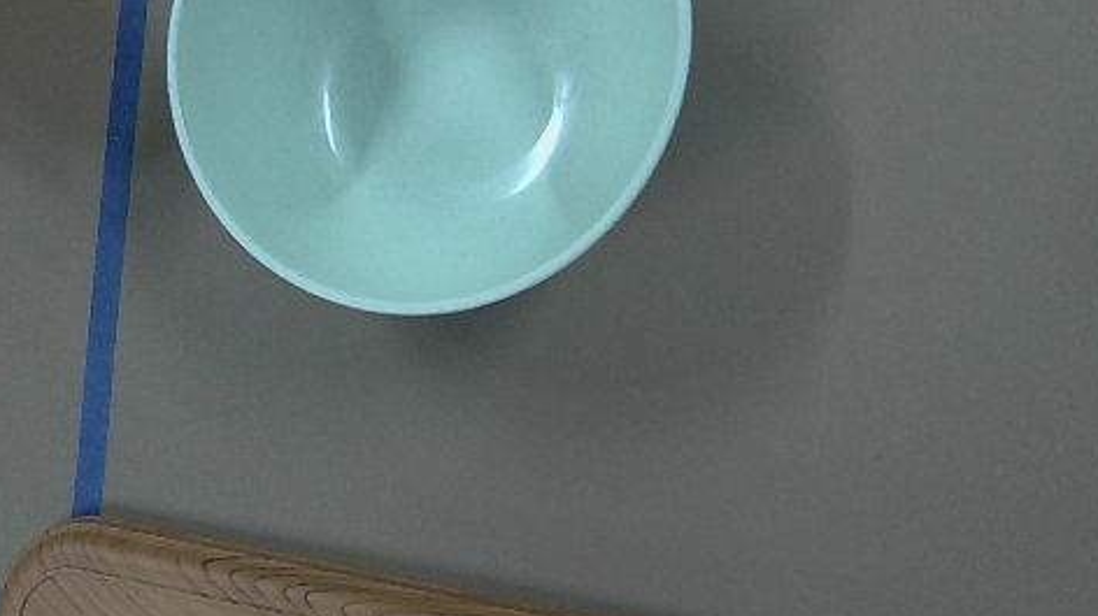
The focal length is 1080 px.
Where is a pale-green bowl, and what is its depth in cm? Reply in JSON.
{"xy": [429, 24], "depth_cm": 32.2}
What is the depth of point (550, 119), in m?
0.313
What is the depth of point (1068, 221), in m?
0.284
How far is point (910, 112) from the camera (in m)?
0.294
